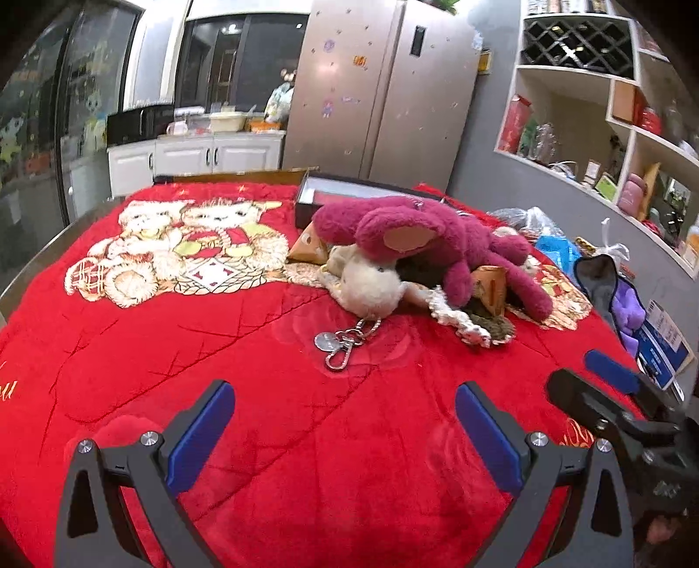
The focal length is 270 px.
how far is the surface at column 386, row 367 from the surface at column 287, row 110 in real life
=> Straight line: 178.9 centimetres.
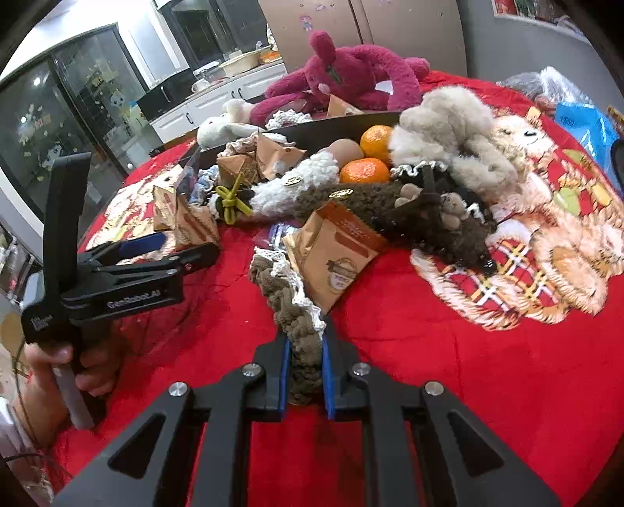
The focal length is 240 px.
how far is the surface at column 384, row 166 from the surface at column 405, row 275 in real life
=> Straight line: 8.1 centimetres.
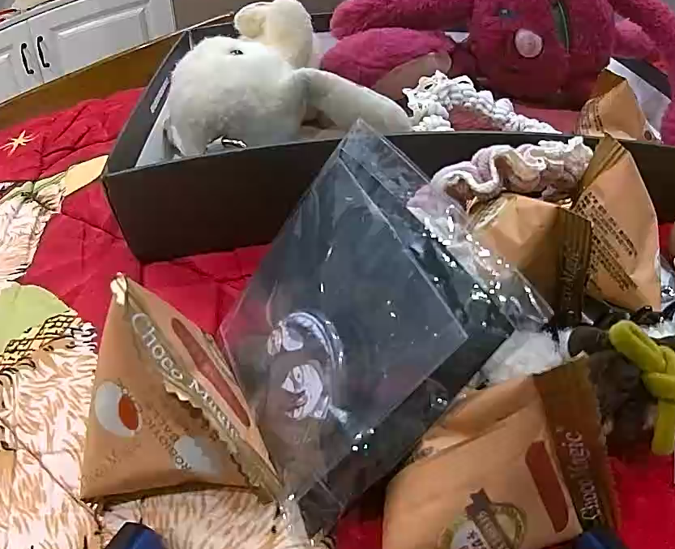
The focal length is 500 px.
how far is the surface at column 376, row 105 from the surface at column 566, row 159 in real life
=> Straight line: 8.3 centimetres.
